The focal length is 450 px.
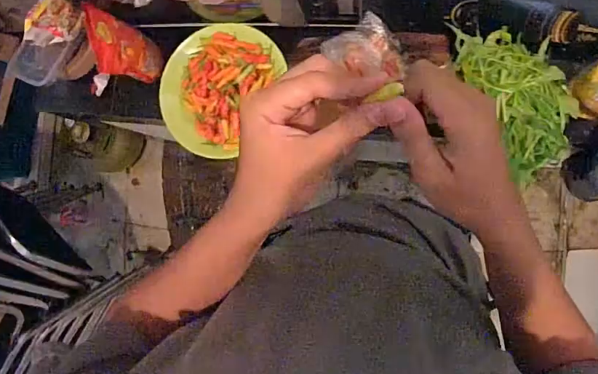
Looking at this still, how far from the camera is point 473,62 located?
0.571 metres

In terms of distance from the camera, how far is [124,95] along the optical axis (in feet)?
4.580

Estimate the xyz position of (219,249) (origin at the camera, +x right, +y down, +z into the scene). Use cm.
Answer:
(-6.4, 5.1, 35.2)

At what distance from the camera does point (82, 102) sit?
4.411 feet

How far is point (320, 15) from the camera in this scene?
24.67 inches

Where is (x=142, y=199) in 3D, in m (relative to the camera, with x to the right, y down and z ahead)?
(-0.592, 0.065, 1.632)

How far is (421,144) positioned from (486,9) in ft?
1.486

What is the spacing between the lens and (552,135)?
22.59 inches

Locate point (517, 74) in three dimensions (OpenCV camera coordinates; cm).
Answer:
(30.2, -14.9, 55.1)

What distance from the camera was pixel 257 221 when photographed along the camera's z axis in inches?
12.75

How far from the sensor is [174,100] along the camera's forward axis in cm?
71.2

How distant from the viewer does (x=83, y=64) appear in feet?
2.598

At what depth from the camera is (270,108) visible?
0.944 feet
